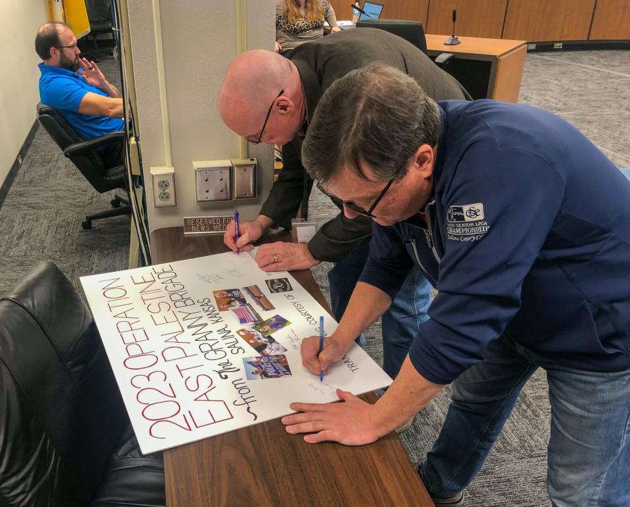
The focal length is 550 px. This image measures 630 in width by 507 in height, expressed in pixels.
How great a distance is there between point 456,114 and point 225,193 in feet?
2.75

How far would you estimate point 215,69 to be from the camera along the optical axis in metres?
1.42

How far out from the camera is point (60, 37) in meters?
3.04

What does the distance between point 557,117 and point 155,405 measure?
0.83 meters

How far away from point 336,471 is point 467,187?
1.54 feet

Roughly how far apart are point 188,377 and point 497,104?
27.9 inches

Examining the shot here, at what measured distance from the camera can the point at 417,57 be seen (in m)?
1.43

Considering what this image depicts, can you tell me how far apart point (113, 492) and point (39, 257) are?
6.71ft

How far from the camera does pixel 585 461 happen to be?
1.09m

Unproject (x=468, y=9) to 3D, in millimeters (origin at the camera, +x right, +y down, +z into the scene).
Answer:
(2010, -3199, 7281)

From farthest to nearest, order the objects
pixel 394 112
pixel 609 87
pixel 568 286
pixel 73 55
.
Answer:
pixel 609 87 > pixel 73 55 > pixel 568 286 > pixel 394 112

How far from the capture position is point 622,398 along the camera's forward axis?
1.04m

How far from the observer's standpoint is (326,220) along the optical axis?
335cm

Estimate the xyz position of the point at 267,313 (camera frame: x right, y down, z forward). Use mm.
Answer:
(-103, 130, 1206)

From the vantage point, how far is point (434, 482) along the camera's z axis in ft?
5.10

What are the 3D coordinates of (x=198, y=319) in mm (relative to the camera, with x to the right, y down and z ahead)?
(-247, 140, 1175)

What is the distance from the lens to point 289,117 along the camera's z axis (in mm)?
1280

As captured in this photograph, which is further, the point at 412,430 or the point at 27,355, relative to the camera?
the point at 412,430

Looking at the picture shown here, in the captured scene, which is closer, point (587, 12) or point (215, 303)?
point (215, 303)

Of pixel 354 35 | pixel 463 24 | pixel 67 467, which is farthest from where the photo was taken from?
pixel 463 24

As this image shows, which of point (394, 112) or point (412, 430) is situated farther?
point (412, 430)

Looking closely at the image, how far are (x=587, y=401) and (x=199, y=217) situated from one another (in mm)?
1034

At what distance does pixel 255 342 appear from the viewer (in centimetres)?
111
